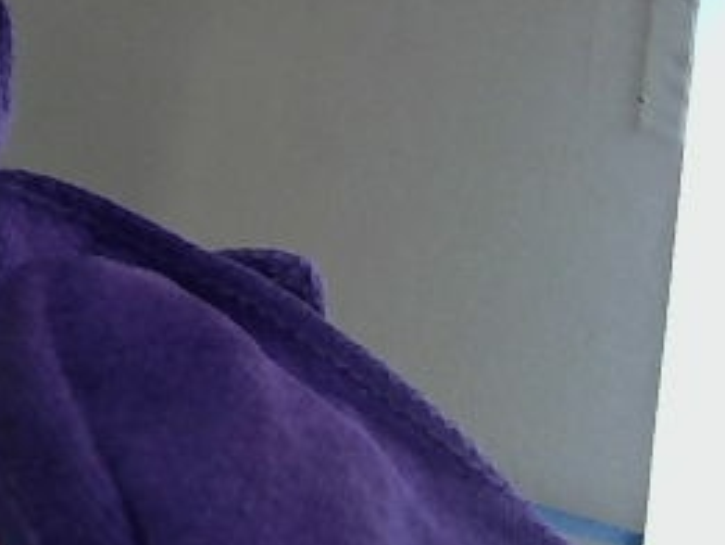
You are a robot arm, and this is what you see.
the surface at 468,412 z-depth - 63.5 cm
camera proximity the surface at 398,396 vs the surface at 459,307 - the surface at 398,396
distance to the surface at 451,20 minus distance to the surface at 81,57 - 10.4 cm
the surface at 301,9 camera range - 63.7 cm
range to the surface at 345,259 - 62.1 cm
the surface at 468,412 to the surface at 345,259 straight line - 9.5 cm
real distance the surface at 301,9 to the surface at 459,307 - 16.6 cm
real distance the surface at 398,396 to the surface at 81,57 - 40.8 cm
